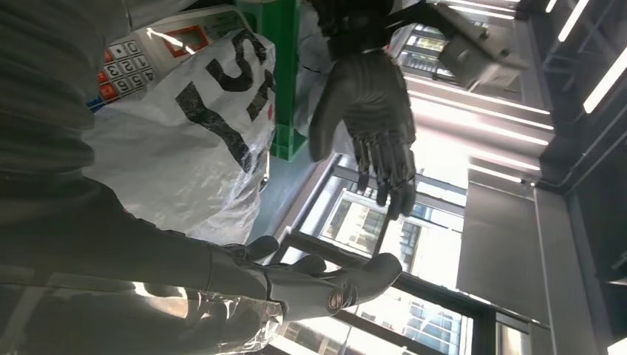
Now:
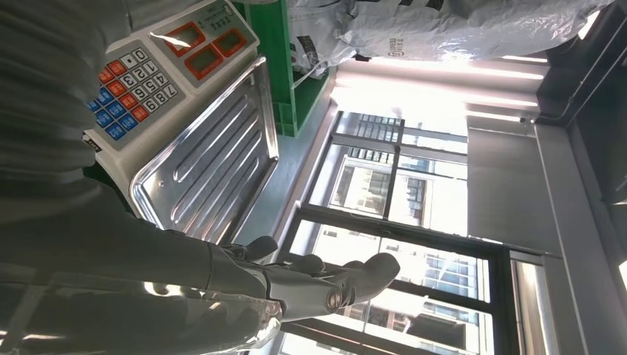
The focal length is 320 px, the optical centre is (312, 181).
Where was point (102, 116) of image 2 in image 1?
hidden
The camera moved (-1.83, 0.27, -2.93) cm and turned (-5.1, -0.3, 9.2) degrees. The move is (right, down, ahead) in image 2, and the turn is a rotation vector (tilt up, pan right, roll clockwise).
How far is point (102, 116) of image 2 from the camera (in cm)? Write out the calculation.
Match in image 1: hidden, so can't triangulate
Depth ≈ 29.7 cm
